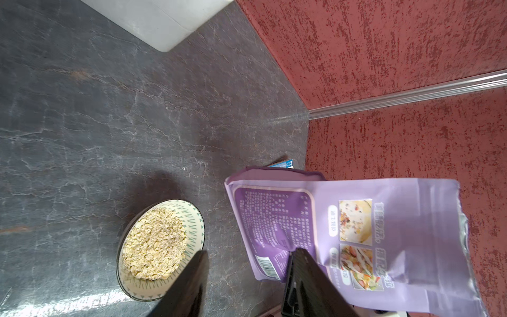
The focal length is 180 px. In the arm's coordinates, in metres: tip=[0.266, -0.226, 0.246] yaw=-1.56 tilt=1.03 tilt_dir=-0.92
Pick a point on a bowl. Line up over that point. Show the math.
Bowl: at (196, 219)
Where the gripper would land: (109, 206)
Error right in the image ≈ 0.097 m
Error up in the image ≈ -0.027 m
Image right, in the arm's axes = (cos(yaw), sin(yaw)) = (cos(-1.56), sin(-1.56)) = (0.011, -1.000)
Image up, in the arm's axes = (-sin(yaw), cos(yaw)) = (1.000, 0.011)
Move = error right · image right + error up · image up = 0.097 · (0.011, -1.000) + (-0.027) · (1.000, 0.011) = (-0.026, -0.097) m
New position = tip + move = (0.266, -0.226) + (-0.026, -0.097) = (0.240, -0.323) m
Length of the move = √((-0.026)² + (-0.097)²) = 0.100 m
Lined up before moving (within 0.02 m)? 0.100 ≥ 0.02, so no
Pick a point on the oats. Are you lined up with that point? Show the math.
Oats: at (153, 244)
Where the gripper would land: (109, 206)
Error right in the image ≈ 0.035 m
Error up in the image ≈ -0.044 m
Image right, in the arm's axes = (cos(yaw), sin(yaw)) = (cos(-1.56), sin(-1.56)) = (0.011, -1.000)
Image up, in the arm's axes = (-sin(yaw), cos(yaw)) = (1.000, 0.011)
Move = error right · image right + error up · image up = 0.035 · (0.011, -1.000) + (-0.044) · (1.000, 0.011) = (-0.044, -0.035) m
New position = tip + move = (0.266, -0.226) + (-0.044, -0.035) = (0.222, -0.261) m
Length of the move = √((-0.044)² + (-0.035)²) = 0.056 m
Lined up (within 0.02 m)? 0.056 ≥ 0.02, so no
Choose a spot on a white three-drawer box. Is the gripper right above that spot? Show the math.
White three-drawer box: at (153, 19)
Where the gripper would land: (109, 206)
Error right in the image ≈ 0.021 m
Error up in the image ≈ 0.230 m
Image right, in the arm's axes = (cos(yaw), sin(yaw)) = (cos(-1.56), sin(-1.56)) = (0.011, -1.000)
Image up, in the arm's axes = (-sin(yaw), cos(yaw)) = (1.000, 0.011)
Move = error right · image right + error up · image up = 0.021 · (0.011, -1.000) + 0.230 · (1.000, 0.011) = (0.230, -0.018) m
New position = tip + move = (0.266, -0.226) + (0.230, -0.018) = (0.496, -0.244) m
Length of the move = √(0.230² + (-0.018)²) = 0.231 m
Lined up (within 0.02 m)? 0.231 ≥ 0.02, so no
